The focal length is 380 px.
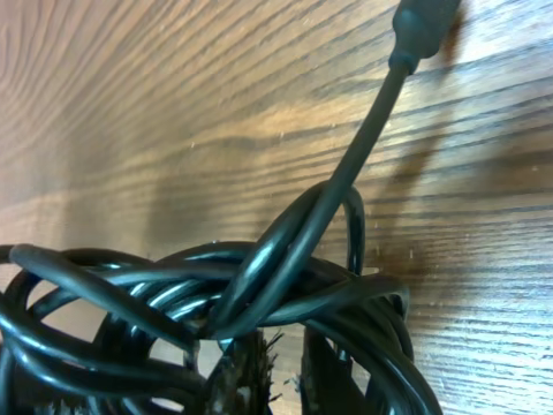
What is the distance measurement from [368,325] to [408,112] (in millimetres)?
72

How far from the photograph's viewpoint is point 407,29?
112 mm

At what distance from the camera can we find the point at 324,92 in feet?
0.465

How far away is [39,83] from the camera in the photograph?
0.868 ft

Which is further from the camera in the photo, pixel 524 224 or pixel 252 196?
pixel 252 196

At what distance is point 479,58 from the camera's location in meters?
0.110

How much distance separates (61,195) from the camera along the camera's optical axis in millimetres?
283

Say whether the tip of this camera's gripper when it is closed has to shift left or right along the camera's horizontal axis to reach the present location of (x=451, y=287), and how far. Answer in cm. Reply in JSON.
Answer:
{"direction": "right", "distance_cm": 5.9}

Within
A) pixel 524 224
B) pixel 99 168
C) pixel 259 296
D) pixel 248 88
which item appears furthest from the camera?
pixel 99 168

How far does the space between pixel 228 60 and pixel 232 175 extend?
0.052m

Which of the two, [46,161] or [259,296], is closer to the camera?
[259,296]

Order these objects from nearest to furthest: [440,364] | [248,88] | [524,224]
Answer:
[524,224] < [440,364] < [248,88]

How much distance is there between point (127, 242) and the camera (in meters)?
0.245

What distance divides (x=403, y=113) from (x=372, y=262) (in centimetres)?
5.7

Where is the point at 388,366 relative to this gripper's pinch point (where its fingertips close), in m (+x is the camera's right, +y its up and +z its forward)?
(0.028, -0.009, 0.006)

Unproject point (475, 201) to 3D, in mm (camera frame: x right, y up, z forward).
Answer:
(65, 2, 119)

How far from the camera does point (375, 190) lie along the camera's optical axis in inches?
5.46

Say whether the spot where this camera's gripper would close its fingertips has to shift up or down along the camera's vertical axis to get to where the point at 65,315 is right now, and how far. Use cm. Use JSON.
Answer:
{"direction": "down", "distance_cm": 5.7}

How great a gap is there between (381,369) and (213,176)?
0.391 feet

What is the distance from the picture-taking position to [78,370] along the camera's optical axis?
0.290ft

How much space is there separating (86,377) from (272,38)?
131 millimetres

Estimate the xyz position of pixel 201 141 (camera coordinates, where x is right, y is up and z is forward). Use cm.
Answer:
(-3.7, 3.3, 18.5)

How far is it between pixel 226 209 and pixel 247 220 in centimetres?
1.4

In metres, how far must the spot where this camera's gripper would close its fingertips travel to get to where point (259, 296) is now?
0.016

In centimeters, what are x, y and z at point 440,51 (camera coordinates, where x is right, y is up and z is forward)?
(5.2, 4.9, 11.5)

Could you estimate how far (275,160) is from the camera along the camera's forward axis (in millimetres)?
162
